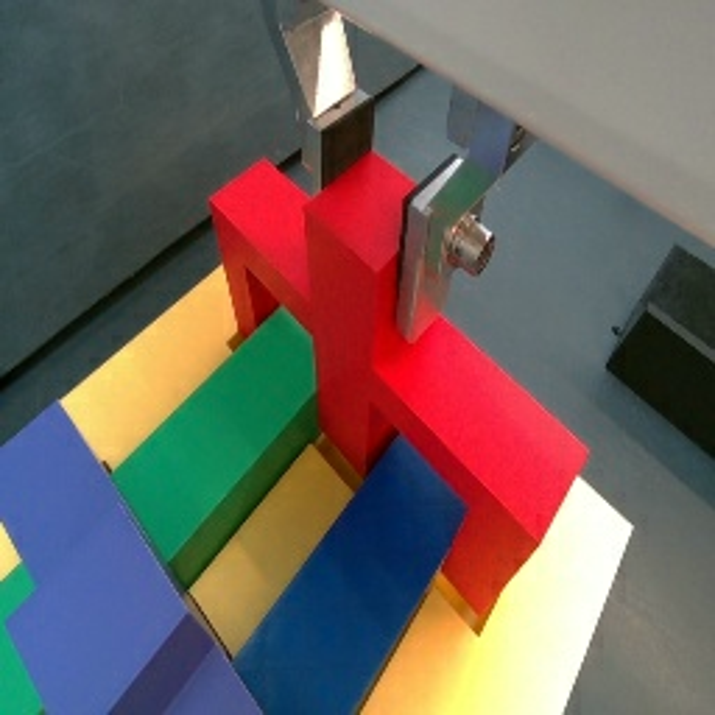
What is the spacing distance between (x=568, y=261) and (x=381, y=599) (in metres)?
0.29

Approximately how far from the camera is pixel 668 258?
32.1cm

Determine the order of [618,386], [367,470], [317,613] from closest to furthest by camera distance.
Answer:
[317,613]
[367,470]
[618,386]

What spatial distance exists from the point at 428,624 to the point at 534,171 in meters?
0.34

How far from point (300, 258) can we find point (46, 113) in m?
0.22

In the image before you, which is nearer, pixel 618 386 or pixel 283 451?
pixel 283 451

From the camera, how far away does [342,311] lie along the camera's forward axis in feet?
0.47

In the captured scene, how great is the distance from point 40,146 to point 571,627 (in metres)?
0.35

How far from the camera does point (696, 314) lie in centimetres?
31.4

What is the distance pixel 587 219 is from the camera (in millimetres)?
381

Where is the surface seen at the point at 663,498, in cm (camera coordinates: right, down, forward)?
(19.4, 6.4, 26.8)

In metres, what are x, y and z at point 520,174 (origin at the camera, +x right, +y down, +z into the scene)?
(0.158, -0.129, 0.401)

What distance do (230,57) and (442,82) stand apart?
0.763ft

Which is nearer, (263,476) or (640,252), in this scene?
(263,476)

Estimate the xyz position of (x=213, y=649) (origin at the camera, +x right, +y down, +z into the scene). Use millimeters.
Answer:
(-41, 65, 131)

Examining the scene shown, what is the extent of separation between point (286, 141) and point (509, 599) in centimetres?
31.2

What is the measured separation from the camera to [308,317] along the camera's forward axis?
16.4 cm

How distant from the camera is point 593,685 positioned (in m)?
0.22

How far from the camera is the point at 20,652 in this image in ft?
0.32

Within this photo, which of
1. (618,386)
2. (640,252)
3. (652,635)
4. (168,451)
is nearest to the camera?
(168,451)

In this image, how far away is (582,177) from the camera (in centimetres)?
40.7

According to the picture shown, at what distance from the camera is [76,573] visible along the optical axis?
106 mm

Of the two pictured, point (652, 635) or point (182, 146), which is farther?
point (182, 146)
